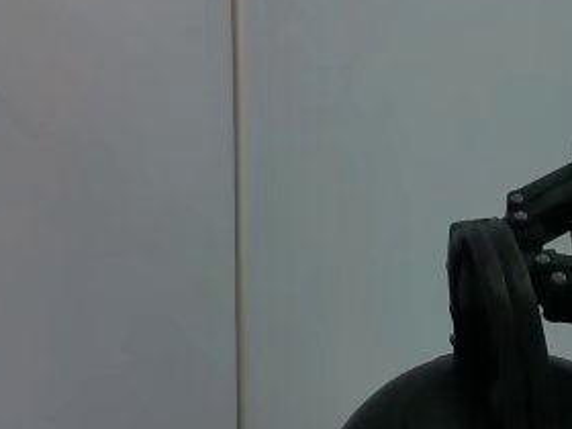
What depth would a depth sensor at the camera report for pixel (56, 217)? Give it in metres.

0.565

Is pixel (152, 27) further back in the scene than pixel (346, 223)? True or false?

False

Please tell me the depth of pixel (434, 397) as seen from the camera. Give it in metres.

0.373

Who's farther from the camera here, pixel (493, 201) or pixel (334, 374)?

pixel (493, 201)

Depth estimate for pixel (325, 101), please. Give it in metres.

0.691

